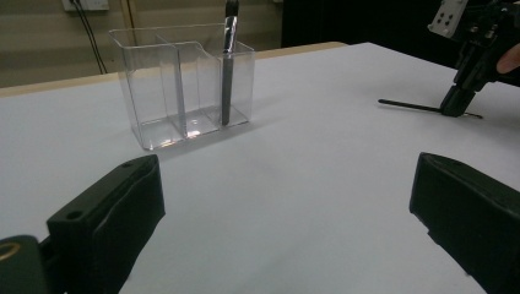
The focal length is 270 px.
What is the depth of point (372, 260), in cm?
18.4
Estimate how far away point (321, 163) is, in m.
0.27
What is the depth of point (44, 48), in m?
1.11
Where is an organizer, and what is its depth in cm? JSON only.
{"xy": [172, 60], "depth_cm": 22.9}
